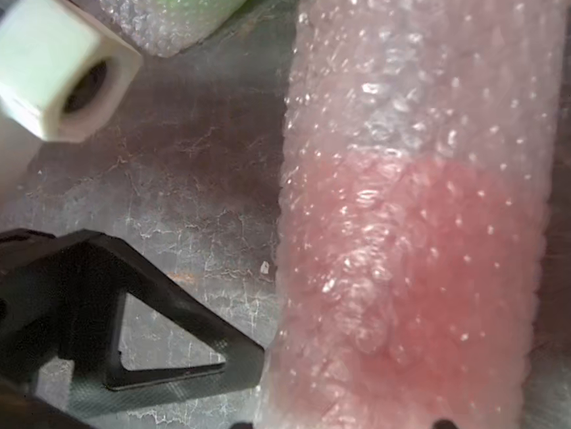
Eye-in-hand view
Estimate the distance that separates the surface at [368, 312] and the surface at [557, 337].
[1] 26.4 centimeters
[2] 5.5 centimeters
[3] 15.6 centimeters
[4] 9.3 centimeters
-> [4] 9.3 centimeters
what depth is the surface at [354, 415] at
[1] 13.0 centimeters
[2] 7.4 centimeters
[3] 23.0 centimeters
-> [1] 13.0 centimeters
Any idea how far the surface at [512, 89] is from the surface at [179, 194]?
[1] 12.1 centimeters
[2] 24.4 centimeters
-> [2] 24.4 centimeters
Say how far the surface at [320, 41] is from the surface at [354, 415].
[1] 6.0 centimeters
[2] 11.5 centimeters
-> [2] 11.5 centimeters
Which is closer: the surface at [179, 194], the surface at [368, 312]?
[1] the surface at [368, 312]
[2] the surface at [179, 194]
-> [1] the surface at [368, 312]
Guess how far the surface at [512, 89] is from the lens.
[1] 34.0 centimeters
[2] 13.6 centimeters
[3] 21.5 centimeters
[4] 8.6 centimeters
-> [2] 13.6 centimeters
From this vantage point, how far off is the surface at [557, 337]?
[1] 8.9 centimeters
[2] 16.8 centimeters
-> [2] 16.8 centimeters
